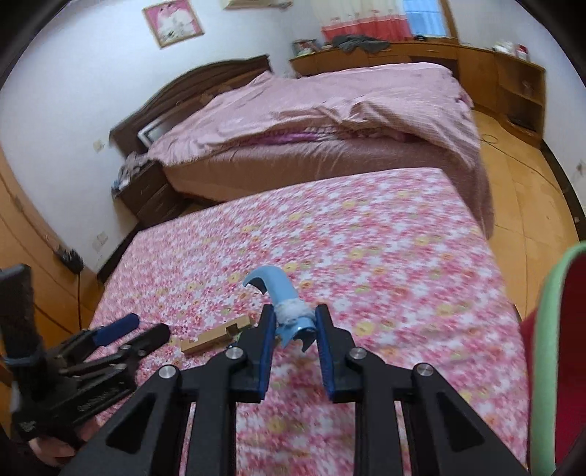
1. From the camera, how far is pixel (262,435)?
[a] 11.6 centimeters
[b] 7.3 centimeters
a
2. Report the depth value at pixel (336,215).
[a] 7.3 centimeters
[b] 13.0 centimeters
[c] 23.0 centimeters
c
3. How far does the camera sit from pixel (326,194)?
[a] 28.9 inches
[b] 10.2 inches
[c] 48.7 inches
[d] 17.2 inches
b
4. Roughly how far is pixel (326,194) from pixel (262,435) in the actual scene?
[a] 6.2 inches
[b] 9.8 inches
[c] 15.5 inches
b
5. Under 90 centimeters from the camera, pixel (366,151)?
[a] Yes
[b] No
a
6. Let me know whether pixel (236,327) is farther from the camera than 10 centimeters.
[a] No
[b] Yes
b
